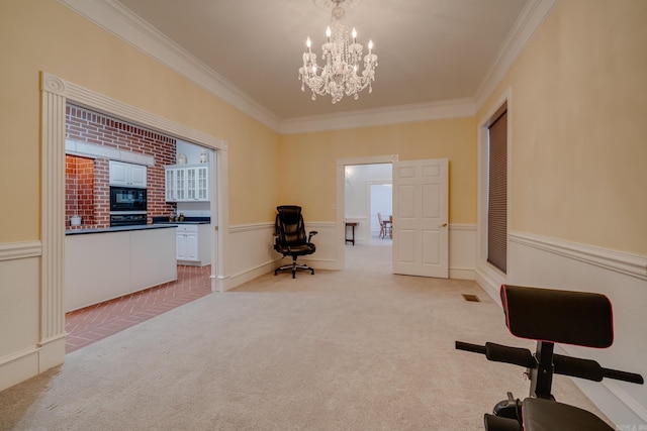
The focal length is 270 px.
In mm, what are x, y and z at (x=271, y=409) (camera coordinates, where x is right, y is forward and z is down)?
(-295, 1525, 1100)

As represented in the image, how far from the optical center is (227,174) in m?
3.74

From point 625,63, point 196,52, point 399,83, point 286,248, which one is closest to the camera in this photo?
point 625,63

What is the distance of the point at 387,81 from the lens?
3613 millimetres

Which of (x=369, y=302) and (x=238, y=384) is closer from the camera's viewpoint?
(x=238, y=384)

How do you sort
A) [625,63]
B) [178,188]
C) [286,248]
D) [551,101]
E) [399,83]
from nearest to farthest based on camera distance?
[625,63] < [551,101] < [399,83] < [286,248] < [178,188]

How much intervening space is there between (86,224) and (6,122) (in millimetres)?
3848

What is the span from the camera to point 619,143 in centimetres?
139

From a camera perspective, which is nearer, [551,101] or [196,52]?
[551,101]

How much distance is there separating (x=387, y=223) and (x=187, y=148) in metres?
7.31

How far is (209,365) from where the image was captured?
1.94 meters

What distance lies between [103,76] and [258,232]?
2794 millimetres

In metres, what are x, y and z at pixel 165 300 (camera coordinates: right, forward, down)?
(-1.97, 3.36, 1.06)

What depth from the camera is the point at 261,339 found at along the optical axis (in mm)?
2334

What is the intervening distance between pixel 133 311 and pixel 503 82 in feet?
16.0

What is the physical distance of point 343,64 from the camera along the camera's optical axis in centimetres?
235

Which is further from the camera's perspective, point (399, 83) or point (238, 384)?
point (399, 83)

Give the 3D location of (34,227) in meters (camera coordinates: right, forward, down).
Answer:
(-1.96, 1.83, 0.08)

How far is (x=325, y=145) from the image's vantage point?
5016mm

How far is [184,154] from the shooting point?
6.29 m

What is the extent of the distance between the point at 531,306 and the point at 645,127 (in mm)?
1043

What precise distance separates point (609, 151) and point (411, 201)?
304 centimetres

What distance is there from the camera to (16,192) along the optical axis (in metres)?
1.74
